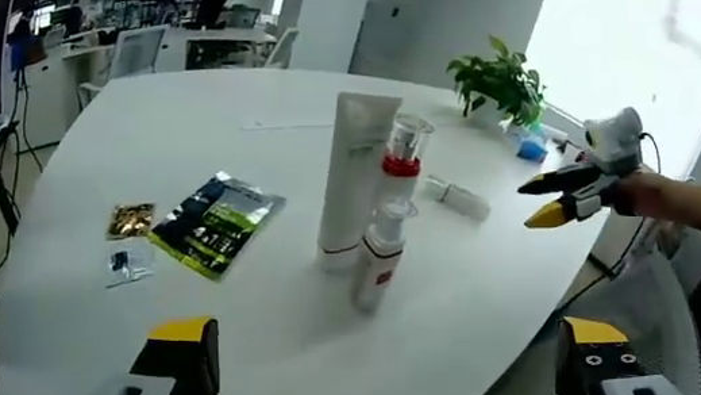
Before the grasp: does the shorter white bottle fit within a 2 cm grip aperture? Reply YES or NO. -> NO.
